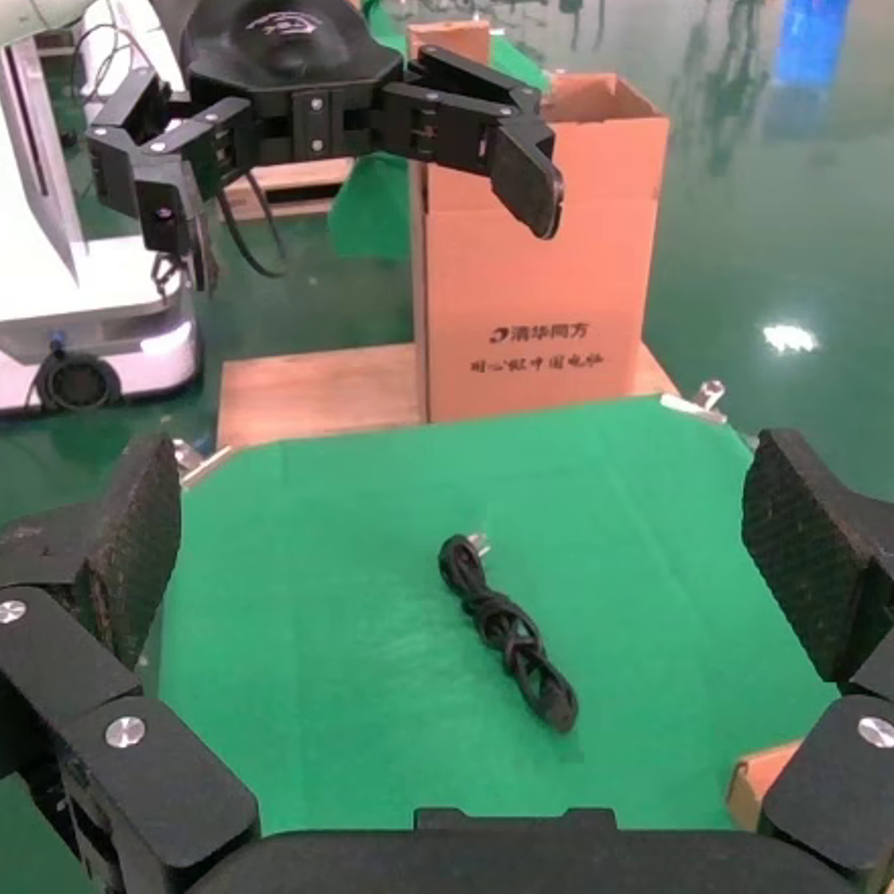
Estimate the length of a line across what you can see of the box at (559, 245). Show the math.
True size ≈ 41.0 cm
Edge pixels: (420, 250), (652, 243)
Size in pixels = √((652 - 420)² + (250 - 243)²) = 232 px
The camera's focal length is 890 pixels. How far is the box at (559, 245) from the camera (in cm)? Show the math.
Depth = focal length · true size / size in pixels = 890 · 41.0 / 232 = 157.3 cm
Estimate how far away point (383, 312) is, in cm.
265.5
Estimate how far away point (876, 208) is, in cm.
304.9
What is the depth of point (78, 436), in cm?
229.1
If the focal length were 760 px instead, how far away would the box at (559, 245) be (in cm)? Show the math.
Depth = focal length · true size / size in pixels = 760 · 41.0 / 232 = 134.3 cm
